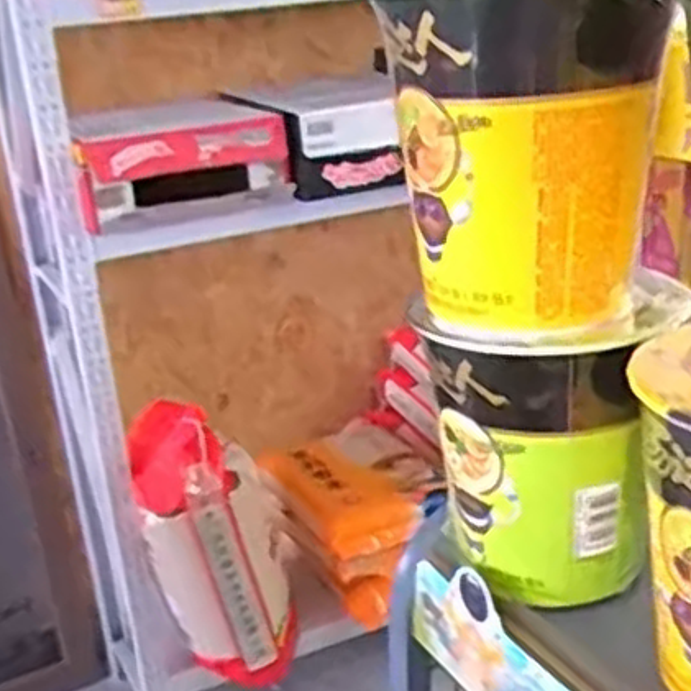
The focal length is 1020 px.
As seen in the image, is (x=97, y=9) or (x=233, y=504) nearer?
(x=97, y=9)

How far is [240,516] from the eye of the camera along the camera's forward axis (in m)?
1.79

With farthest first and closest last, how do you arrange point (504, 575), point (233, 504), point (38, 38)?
1. point (233, 504)
2. point (38, 38)
3. point (504, 575)

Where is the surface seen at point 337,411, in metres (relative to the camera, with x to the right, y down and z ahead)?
(-0.022, 0.172, 2.650)

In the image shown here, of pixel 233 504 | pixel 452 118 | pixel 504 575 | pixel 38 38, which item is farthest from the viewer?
pixel 233 504

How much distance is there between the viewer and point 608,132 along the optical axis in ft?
1.10

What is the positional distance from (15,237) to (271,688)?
104.5 cm

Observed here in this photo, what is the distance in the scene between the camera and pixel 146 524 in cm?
174.8

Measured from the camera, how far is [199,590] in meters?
1.84

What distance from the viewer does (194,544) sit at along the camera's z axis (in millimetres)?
1786

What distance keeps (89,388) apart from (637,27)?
4.951 ft

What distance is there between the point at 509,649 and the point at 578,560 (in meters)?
0.04

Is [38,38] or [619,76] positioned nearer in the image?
[619,76]

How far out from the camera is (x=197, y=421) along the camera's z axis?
1742 mm

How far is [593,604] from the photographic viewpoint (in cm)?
40.8

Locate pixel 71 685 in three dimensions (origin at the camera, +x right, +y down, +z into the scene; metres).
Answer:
(-0.603, 0.747, 2.207)

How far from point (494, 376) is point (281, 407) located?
1972 mm

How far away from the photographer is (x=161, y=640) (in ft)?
6.19

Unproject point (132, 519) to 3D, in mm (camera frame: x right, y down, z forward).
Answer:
(-377, 308, 1792)

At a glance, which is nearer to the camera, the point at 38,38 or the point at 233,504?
the point at 38,38

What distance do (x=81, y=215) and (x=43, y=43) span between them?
0.884ft

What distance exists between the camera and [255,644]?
6.208ft

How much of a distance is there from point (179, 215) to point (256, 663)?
0.85 metres
